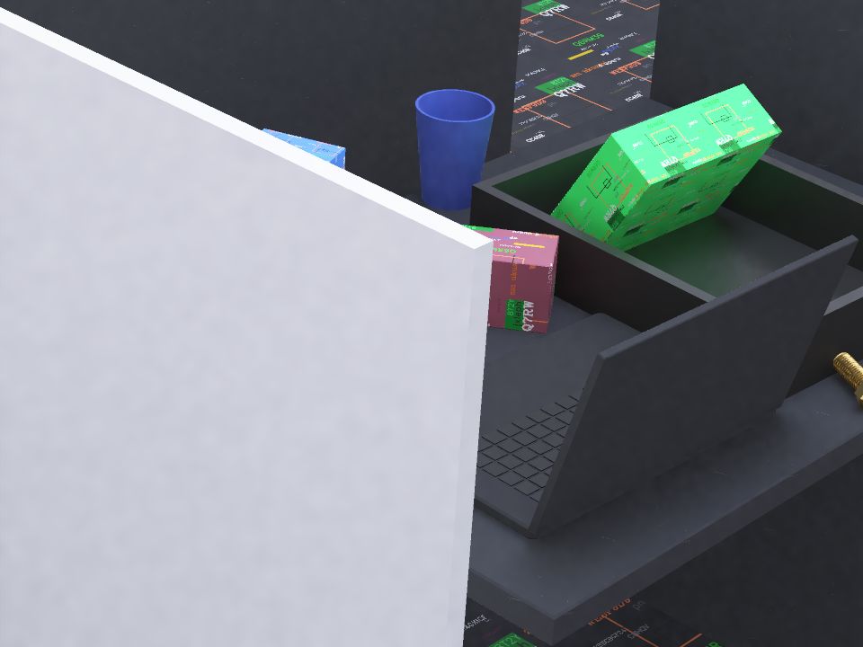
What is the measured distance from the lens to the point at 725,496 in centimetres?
218.6

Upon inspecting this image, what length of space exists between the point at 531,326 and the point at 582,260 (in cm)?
8.6

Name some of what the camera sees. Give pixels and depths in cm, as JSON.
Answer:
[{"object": "laptop", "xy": [641, 394], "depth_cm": 206.8}]

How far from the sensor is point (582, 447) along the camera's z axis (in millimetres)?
2054

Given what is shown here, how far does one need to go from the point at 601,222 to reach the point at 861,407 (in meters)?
0.338

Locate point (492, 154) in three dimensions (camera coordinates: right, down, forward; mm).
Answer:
(76, -212, 3114)

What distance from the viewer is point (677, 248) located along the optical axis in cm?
259.2

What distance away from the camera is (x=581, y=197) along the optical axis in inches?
98.94

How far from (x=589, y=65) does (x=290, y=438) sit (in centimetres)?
295.8

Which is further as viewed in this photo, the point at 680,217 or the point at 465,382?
the point at 680,217

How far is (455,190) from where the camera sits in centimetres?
263.2

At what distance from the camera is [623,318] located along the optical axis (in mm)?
2430

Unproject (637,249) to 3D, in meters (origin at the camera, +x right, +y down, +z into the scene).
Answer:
(0.214, -0.077, 2.585)

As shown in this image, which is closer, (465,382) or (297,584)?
(465,382)

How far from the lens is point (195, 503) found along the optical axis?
2057 mm

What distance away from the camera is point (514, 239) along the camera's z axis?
2.433 m

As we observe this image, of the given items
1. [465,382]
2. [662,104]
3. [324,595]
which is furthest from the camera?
[662,104]

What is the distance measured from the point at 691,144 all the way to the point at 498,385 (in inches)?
14.19
